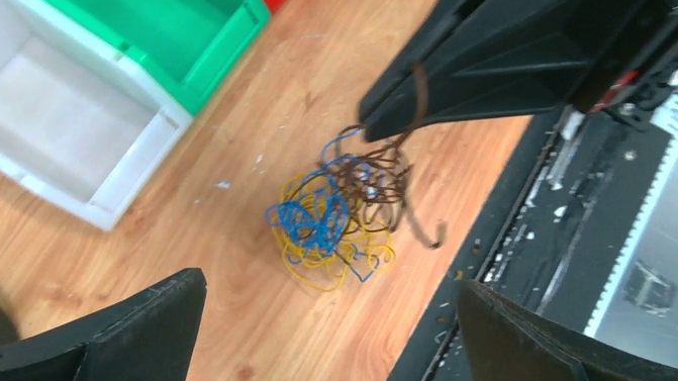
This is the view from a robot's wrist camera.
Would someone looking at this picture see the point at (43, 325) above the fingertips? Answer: No.
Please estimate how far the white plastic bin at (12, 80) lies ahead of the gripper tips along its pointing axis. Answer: Approximately 26.2 centimeters.
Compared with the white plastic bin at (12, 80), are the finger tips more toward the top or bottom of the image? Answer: Bottom.
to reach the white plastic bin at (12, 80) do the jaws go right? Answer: No.
